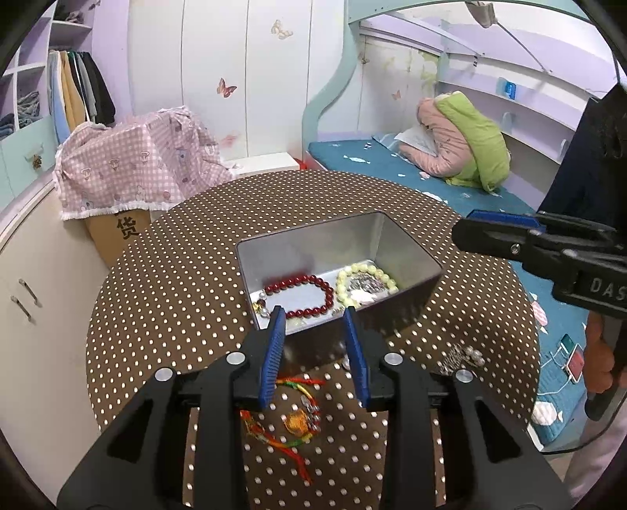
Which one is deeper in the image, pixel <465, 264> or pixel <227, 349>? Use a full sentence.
Depth comparison of pixel <227, 349> and pixel <465, 264>: the farther is pixel <465, 264>.
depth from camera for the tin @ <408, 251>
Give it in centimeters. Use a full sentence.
In camera coordinates, the tin @ <408, 251> has a depth of 20.4 centimetres.
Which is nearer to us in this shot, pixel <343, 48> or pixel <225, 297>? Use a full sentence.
Of the two, pixel <343, 48> and pixel <225, 297>, the one nearest the camera is pixel <225, 297>.
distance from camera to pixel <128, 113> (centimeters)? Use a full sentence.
Measured from the camera, pixel <128, 113> is 92.2 centimetres away.
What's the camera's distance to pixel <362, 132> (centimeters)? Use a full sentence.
Looking through the camera, pixel <362, 132> is about 159.3 centimetres away.
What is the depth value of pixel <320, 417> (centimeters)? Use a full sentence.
The distance between the lens and pixel <320, 417> is 14.4 centimetres.
